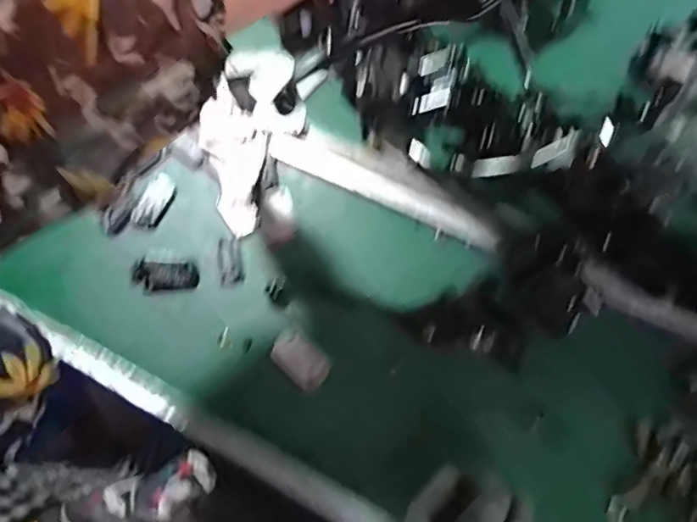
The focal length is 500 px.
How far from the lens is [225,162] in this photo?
49.7 cm

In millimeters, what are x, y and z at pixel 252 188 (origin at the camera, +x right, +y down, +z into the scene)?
(-94, -71, 483)

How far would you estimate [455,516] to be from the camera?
34.2 centimetres

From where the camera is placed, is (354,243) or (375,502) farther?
(354,243)

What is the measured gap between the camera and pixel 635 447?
38.6 centimetres

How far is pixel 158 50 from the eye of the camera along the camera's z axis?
257 mm

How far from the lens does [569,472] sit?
38.8cm

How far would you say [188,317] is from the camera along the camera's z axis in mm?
448

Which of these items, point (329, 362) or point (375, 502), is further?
point (329, 362)

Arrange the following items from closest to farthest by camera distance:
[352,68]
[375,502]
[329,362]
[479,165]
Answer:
[375,502], [329,362], [479,165], [352,68]

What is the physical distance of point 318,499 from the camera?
0.384 metres

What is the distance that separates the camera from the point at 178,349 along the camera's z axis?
0.438m

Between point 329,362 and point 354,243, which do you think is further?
point 354,243

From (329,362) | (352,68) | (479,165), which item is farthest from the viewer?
(352,68)

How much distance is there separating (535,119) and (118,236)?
0.407 meters

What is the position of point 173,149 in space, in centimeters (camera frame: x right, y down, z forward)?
(-18.0, -11.5, 51.0)

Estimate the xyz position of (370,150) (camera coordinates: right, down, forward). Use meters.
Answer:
(0.023, -0.112, 0.500)

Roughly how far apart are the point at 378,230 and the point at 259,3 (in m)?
0.237

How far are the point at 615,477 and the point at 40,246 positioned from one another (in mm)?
538

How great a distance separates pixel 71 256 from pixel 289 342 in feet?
0.768

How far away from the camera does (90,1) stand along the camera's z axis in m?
0.229

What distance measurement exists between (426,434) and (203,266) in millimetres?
245

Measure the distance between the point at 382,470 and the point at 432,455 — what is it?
1.60 inches
